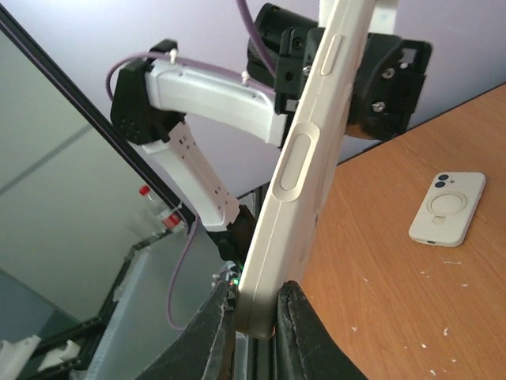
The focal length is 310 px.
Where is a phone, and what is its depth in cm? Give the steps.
Pixel: (441, 222)
Opposite edges: (424, 198), (472, 216)
Size in the image = sqrt((472 - 424)^2 + (216 - 198)^2) = 51 px
Actual size ≈ 7.7 cm
Distance from the camera = focal length * actual size / size in the image = 310 * 7.7 / 51 = 46.8 cm
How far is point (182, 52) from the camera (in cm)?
70.4
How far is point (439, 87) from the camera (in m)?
0.727
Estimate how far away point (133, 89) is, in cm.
37.6
